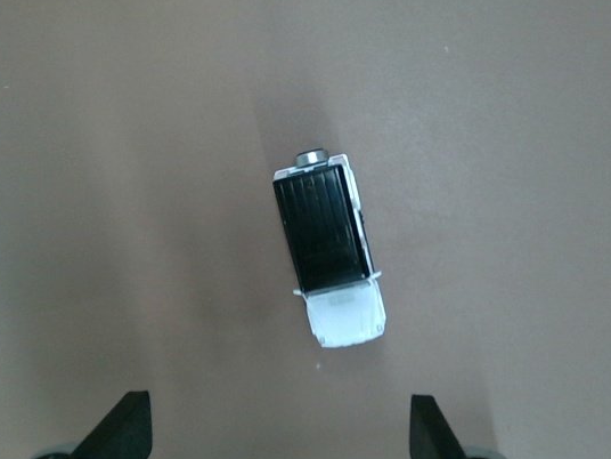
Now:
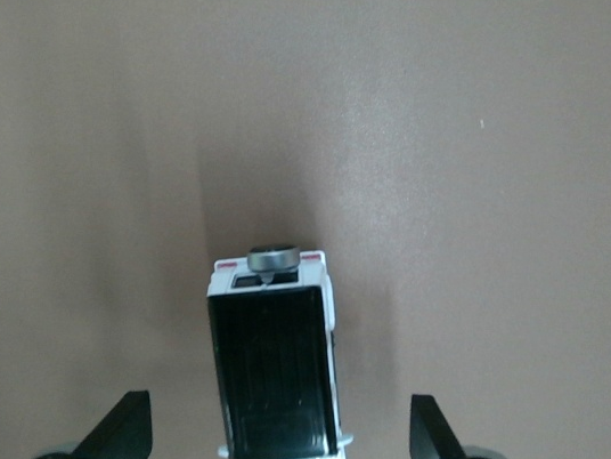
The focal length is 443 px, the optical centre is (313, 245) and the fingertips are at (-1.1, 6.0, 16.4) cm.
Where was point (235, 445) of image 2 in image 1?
[303, 274]
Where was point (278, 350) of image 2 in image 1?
[321, 209]
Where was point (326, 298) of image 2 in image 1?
[349, 178]
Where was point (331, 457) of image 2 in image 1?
[367, 285]
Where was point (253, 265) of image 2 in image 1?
[299, 164]
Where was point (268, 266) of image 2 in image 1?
[308, 162]
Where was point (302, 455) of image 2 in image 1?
[347, 279]
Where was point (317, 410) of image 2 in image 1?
[352, 247]
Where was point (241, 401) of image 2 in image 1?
[302, 245]
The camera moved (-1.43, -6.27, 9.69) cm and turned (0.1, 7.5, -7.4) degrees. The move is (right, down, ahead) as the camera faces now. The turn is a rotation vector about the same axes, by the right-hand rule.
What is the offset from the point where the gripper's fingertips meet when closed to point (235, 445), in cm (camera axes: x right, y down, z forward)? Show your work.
Same point in image 1: (303, 274)
Lens distortion: small
With the camera's turn undone = (303, 274) rotated by (-0.1, -7.5, 7.4) degrees = (241, 270)
Shift in y = 270 - 445 = -175 px
Pixels from centre = 270 - 245 = 25 px
Depth = (focal length * move down - pixels from centre * move ahead) / shift = (443 * (-6.27) - 25 * 9.69) / (-175) = (-2777.61 - 242.25) / (-175) = -3019.86 / (-175) = 17.3 cm
Right of the camera = (x - centre x) * depth / focal length = (235 - 313) * 17.3 / 443 = -3.0 cm
Down from the camera = (y - centre y) * depth / focal length = (445 - 245) * 17.3 / 443 = 7.8 cm
From the fingertips = (right, down, depth) - fingertips = (-3.0, 7.8, 17.3) - (-1.1, 6.0, 16.4) = (-1.9, 1.8, 0.9) cm
Between the fingers? no
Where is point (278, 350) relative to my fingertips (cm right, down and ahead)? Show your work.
Same point in image 1: (321, 209)
Lens distortion: small
With the camera's turn undone = (321, 209) rotated by (-0.1, -7.5, 7.4) degrees = (268, 207)
Shift in y = 207 - 350 = -143 px
Pixels from centre = 207 - 245 = -38 px
Depth = (focal length * move down - pixels from centre * move ahead) / shift = (443 * (-6.27) - (-38) * 9.69) / (-143) = (-2777.61 - (-368.22)) / (-143) = -2409.39 / (-143) = 16.8 cm
Right of the camera = (x - centre x) * depth / focal length = (278 - 313) * 16.8 / 443 = -1.3 cm
Down from the camera = (y - centre y) * depth / focal length = (350 - 245) * 16.8 / 443 = 4.0 cm
From the fingertips = (right, down, depth) - fingertips = (-1.3, 4.0, 16.8) - (-1.1, 6.0, 16.4) = (-0.2, -2.0, 0.4) cm
Between the fingers? no
